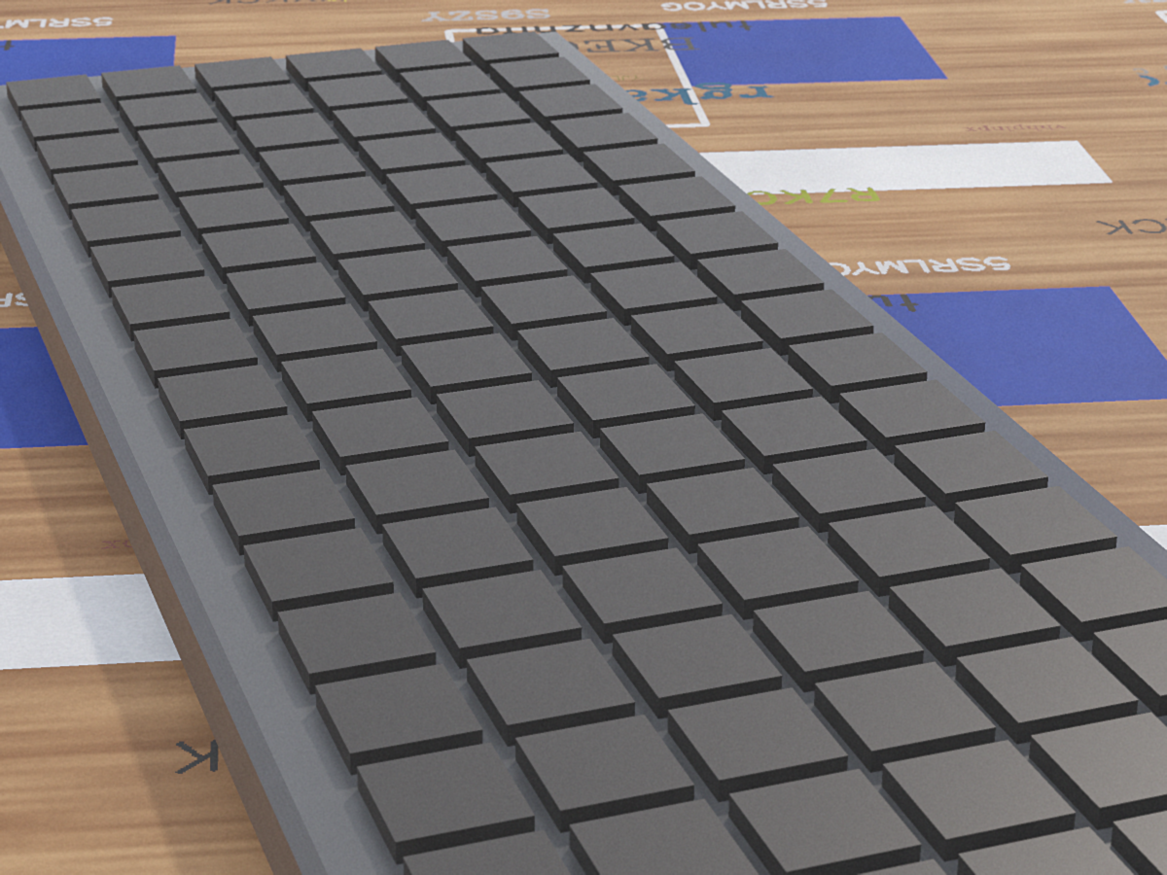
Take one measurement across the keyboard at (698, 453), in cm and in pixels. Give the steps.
Actual size ≈ 14.4 cm
Opposite edges: (91, 453), (1052, 453)
Size in pixels = 1052 - 91 = 961 px
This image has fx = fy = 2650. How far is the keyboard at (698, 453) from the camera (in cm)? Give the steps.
Depth = focal length * actual size / size in pixels = 2650 * 14.4 / 961 = 39.7 cm
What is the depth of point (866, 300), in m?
0.44
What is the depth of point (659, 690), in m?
0.32
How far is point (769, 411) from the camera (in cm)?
39.0
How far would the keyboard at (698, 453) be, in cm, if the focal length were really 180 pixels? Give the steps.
Depth = focal length * actual size / size in pixels = 180 * 14.4 / 961 = 2.7 cm
